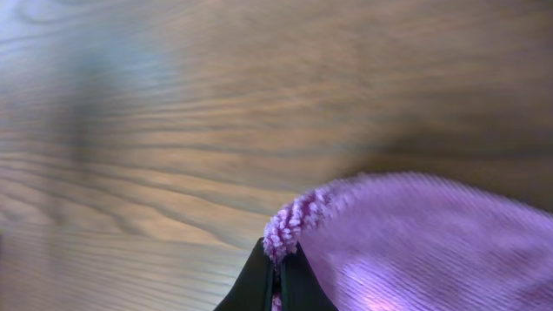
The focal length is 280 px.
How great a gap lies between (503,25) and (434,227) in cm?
9.0

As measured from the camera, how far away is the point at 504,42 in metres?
0.12

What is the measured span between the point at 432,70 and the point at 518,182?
5.7cm

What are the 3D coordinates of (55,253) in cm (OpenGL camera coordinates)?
(-18.7, -8.2, -23.5)

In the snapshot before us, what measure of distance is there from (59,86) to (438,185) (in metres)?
0.33

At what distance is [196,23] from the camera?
20.1 centimetres

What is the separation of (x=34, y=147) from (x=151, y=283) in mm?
209

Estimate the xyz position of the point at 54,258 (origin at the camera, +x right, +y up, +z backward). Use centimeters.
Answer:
(-18.7, -8.6, -23.4)

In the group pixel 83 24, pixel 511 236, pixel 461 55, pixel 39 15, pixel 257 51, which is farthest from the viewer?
pixel 39 15

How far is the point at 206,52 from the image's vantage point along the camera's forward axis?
0.19 metres

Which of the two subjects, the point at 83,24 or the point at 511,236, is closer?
the point at 511,236

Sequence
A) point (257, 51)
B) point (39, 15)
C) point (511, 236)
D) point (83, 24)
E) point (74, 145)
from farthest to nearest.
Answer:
point (39, 15) → point (83, 24) → point (74, 145) → point (257, 51) → point (511, 236)

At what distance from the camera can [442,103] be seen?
0.406 ft

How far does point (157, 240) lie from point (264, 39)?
14.6 centimetres

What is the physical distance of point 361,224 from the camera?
114mm

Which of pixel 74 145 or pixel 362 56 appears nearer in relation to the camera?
pixel 362 56

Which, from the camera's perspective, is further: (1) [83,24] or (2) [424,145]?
(1) [83,24]

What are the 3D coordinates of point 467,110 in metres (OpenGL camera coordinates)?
(0.081, 0.019, -0.119)

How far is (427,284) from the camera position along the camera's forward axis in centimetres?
10.8

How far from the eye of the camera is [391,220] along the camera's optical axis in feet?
0.37

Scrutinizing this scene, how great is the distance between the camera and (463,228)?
4.12 inches

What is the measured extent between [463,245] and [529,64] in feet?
0.25

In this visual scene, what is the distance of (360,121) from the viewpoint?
138 millimetres
